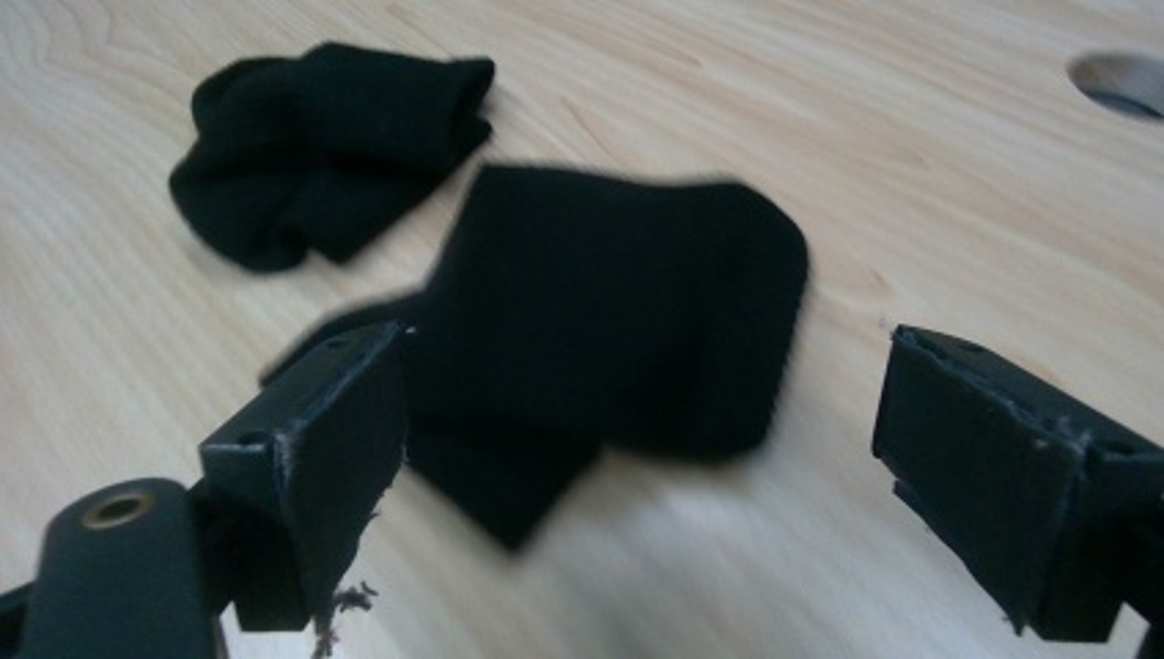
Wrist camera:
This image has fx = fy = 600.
After spinning the image half a turn, is the black fabric at pixel (336, 130) on the right-hand side?
=> yes
Would you be wrong to say the black fabric at pixel (336, 130) is in neither the centre nor the left of the picture?
=> yes
